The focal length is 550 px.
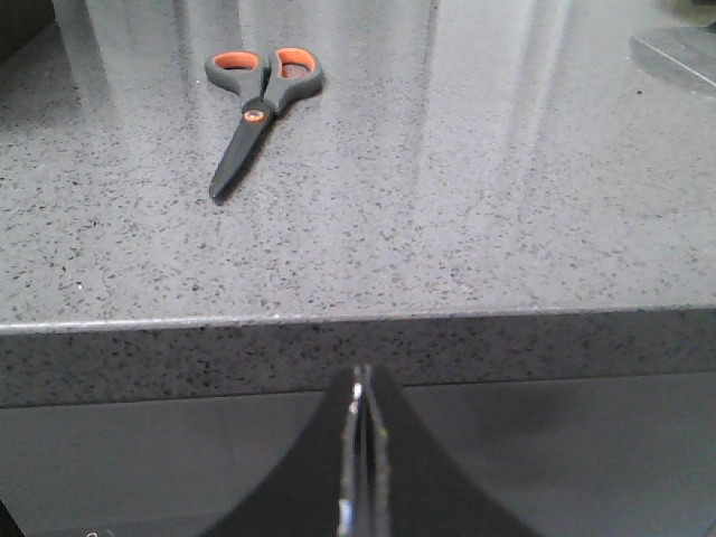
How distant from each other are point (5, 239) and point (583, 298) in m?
0.229

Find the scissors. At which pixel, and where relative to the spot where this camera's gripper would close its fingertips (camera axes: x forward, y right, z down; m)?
(260, 106), offset (0.203, -0.060, -0.119)

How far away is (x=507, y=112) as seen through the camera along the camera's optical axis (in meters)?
0.351

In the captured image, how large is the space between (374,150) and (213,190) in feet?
0.308

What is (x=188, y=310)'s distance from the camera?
19.5 cm

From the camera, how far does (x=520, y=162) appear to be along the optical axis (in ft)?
0.971

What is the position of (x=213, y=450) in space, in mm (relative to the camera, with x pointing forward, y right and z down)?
(224, -61, 79)

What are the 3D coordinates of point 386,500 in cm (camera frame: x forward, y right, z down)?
(6.9, 0.3, 3.1)

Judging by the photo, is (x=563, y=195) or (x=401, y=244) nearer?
(x=401, y=244)

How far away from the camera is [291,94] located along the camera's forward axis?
1.127ft

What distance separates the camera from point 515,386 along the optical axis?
0.222 meters

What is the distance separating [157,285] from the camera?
204 mm

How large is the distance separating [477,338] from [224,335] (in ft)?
0.304

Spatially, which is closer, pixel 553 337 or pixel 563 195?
pixel 553 337

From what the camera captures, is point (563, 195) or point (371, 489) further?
point (563, 195)

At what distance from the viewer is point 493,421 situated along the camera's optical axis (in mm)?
232

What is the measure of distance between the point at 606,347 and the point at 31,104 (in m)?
0.337

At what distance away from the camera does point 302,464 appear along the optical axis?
78 millimetres
